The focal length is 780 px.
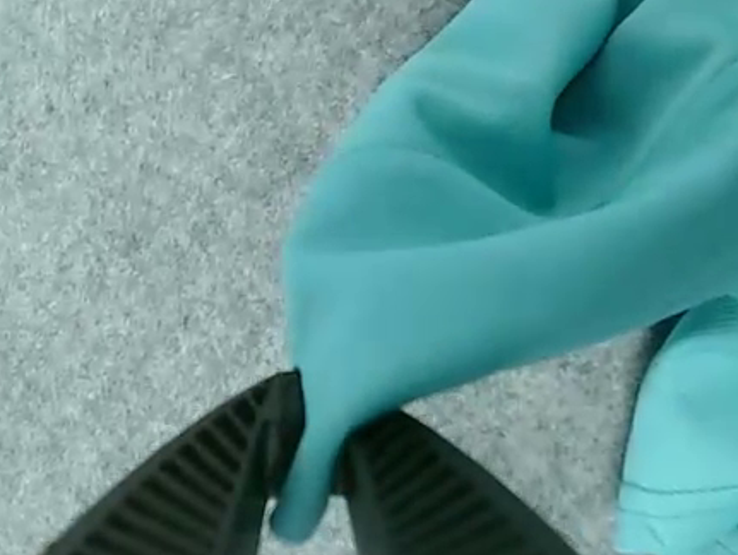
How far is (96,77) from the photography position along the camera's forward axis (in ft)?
0.79

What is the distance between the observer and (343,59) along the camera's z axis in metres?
0.21

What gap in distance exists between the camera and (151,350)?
25.2cm

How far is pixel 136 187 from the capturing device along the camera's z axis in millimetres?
244

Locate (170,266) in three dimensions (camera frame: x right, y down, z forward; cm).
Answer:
(-6.3, -0.4, 24.5)

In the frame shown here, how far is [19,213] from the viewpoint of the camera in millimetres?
257

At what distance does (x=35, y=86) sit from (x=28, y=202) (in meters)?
0.04

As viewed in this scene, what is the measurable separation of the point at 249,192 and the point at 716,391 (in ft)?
0.44

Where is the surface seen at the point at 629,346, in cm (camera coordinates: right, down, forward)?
(7.1, 1.9, 21.7)

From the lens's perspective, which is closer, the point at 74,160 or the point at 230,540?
the point at 230,540

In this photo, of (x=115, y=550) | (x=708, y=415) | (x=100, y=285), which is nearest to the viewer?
(x=115, y=550)

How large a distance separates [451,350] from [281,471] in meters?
0.03

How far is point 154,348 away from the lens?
0.826 feet

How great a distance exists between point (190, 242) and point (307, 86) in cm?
6.1

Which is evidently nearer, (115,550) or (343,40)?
(115,550)

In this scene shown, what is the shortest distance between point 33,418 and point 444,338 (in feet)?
0.67

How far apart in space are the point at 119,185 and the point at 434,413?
122 mm

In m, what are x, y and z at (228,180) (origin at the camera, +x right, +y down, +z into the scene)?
(-0.042, -0.029, 0.233)

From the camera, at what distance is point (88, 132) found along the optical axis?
0.801 feet

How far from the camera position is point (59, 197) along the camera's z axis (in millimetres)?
252

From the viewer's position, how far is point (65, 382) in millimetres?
267

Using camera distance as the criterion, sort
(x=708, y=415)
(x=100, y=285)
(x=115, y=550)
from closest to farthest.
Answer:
(x=115, y=550) → (x=708, y=415) → (x=100, y=285)

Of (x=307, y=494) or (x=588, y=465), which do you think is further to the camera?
(x=588, y=465)
